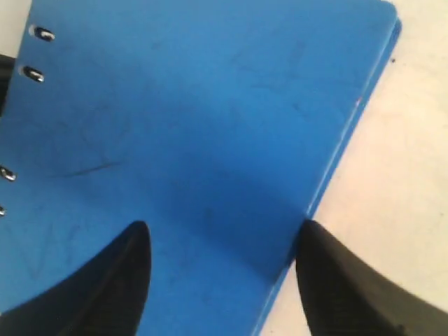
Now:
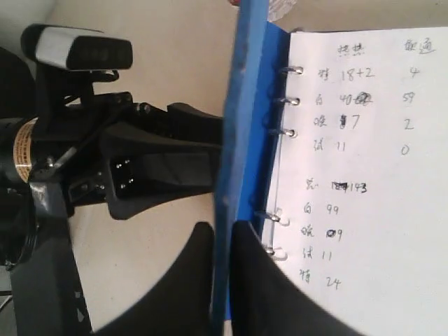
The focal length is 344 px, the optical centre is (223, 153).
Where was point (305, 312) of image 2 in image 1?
on the gripper
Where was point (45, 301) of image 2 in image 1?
out of view
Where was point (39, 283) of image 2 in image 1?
out of view
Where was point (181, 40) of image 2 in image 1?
out of view
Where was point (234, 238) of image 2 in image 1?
on the gripper
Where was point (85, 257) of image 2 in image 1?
out of view
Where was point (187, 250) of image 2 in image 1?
on the gripper
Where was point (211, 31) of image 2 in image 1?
out of view
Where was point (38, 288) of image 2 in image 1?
out of view
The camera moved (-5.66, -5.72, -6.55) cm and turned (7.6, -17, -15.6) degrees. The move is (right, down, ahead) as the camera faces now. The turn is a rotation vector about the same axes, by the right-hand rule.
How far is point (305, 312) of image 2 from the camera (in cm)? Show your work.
Match in image 1: it moves with the camera, so can't triangulate
Depth by eye ≈ 6.5 cm
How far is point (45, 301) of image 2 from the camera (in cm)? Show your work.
Match in image 1: out of view, so can't triangulate
Depth by eye ≈ 46.7 cm
